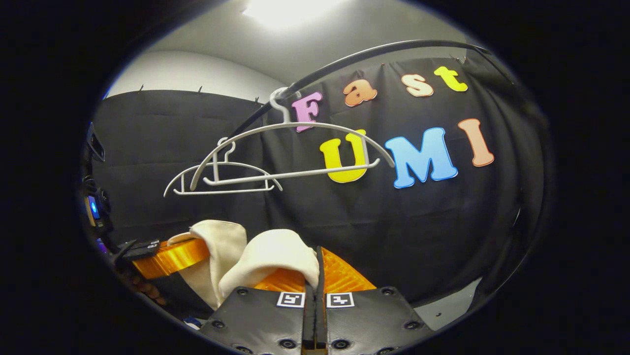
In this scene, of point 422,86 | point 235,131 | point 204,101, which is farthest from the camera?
point 204,101

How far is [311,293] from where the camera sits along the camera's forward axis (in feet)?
0.247

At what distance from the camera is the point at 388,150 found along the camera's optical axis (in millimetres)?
737

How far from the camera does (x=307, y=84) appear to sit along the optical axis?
21.7cm

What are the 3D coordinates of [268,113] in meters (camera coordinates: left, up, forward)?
(0.410, 0.664, 1.200)

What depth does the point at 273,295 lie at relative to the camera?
0.066 meters

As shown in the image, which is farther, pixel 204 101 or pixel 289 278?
pixel 204 101

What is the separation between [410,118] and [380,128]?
0.621 feet

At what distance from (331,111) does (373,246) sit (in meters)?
0.949

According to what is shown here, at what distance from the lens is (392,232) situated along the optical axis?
0.693 m

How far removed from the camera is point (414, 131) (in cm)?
65.5

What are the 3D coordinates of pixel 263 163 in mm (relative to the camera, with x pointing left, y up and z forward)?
(416, 159, 1184)

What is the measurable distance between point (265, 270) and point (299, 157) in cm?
99.8

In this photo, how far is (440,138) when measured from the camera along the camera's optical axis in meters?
0.575

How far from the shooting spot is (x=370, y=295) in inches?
2.54

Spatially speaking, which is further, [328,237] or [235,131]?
[328,237]

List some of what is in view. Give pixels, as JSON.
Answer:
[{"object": "garment", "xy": [276, 254]}, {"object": "rail", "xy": [373, 52]}]

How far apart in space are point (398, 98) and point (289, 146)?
831 mm
